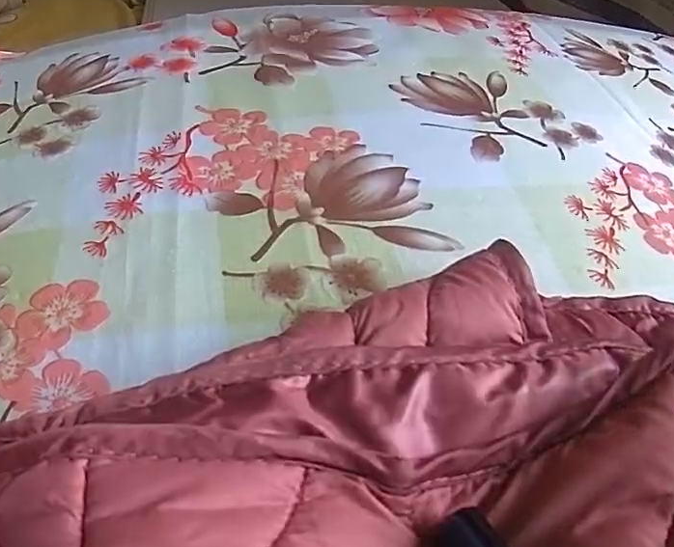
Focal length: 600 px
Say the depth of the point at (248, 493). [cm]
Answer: Around 9.9 centimetres
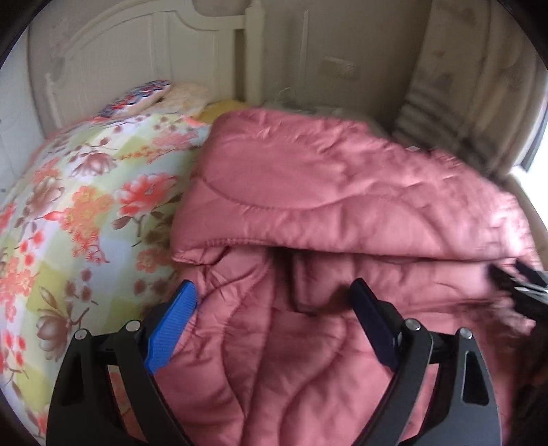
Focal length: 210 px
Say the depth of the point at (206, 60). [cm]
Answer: Around 73.0 centimetres
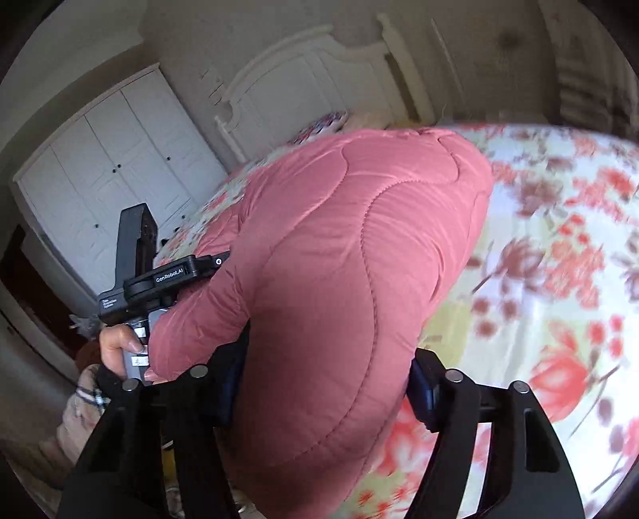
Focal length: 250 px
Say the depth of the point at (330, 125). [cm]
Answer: Around 97.6 centimetres
